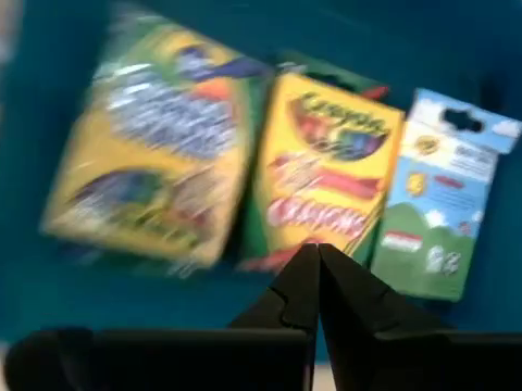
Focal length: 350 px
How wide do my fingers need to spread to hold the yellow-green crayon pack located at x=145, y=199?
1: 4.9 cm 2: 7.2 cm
2
